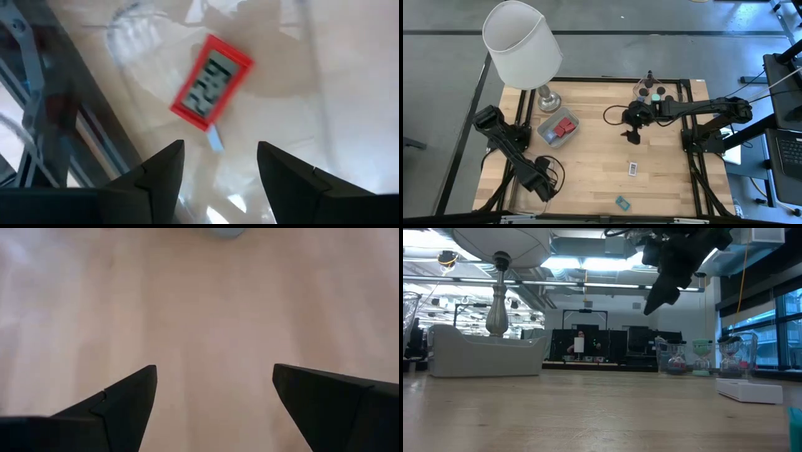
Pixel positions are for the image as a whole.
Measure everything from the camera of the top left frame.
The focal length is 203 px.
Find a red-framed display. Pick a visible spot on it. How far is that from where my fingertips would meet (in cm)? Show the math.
Where the fingertips would meet: pixel (220, 149), depth ≈ 11.0 cm
Red-framed display: pixel (212, 83), depth ≈ 14.0 cm
Ahead = object depth - fingertip depth = 14.0 - 11.0 = 3.0 cm
Right of the fingertips ≈ -0.3 cm
Down from the fingertips ≈ -4.0 cm
Distance = √(ahead² + right² + down²) = √(3.0² + (-0.3)² + (-4.0)²) = 5.0 cm
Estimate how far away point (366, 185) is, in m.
0.163
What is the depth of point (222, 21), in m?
0.137
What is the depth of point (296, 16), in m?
0.126
